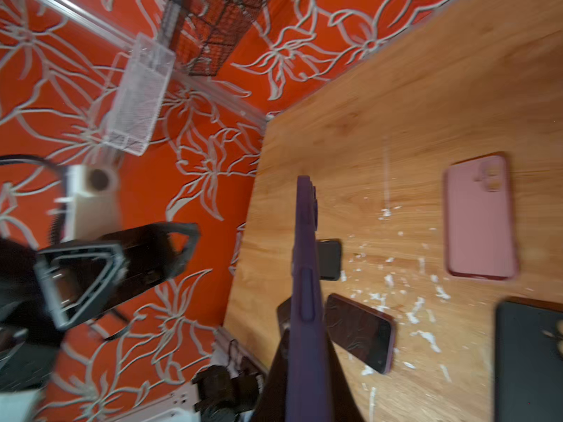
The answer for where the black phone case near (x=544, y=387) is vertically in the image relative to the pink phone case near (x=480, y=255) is down.
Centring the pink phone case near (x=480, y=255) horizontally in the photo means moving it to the left.
